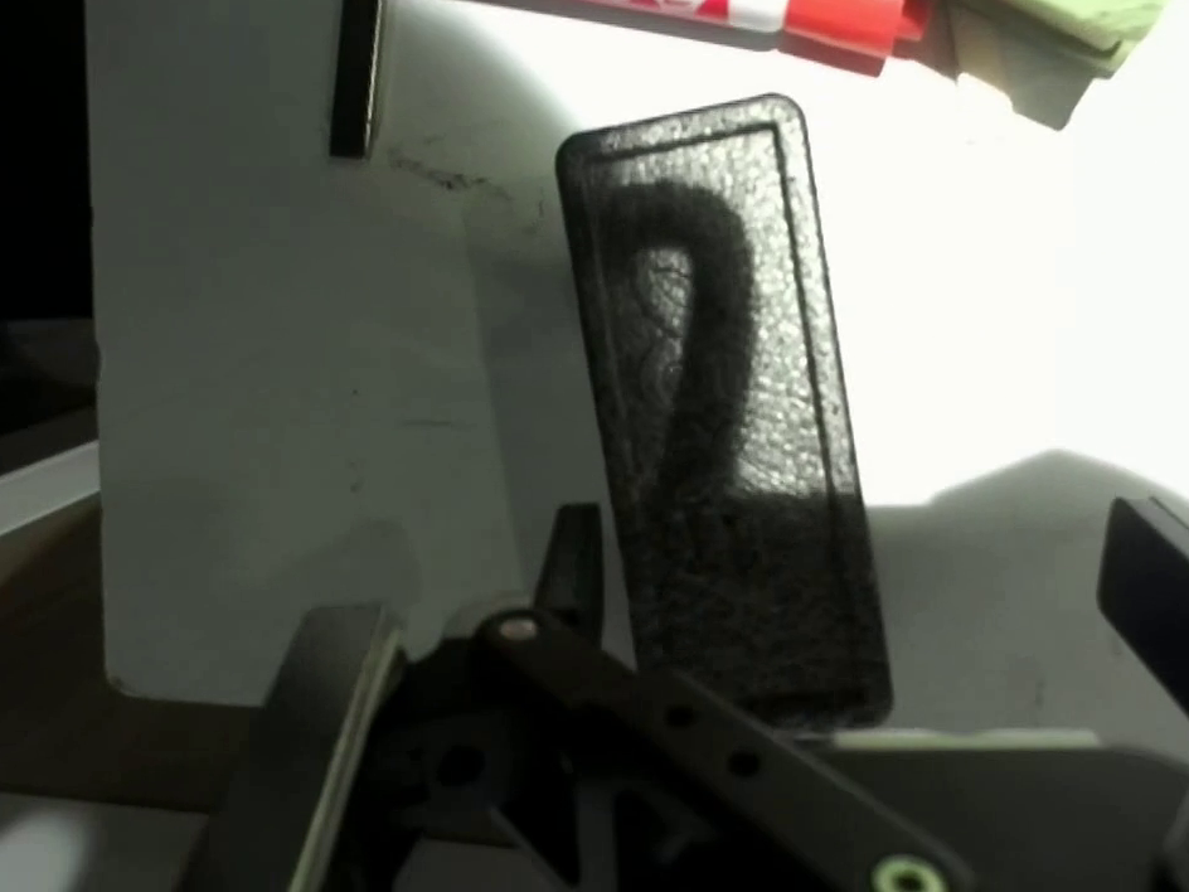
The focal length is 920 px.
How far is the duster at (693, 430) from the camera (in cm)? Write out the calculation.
Actual size ≈ 4.8 cm
Edge pixels: (602, 445), (846, 406)
Apparent size = √((846 - 602)² + (445 - 406)²) = 247 px
Distance = focal length × actual size / apparent size = 920 × 4.8 / 247 = 17.9 cm
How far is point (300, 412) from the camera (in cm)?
22.9
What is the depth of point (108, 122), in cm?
23.3
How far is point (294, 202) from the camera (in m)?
0.226
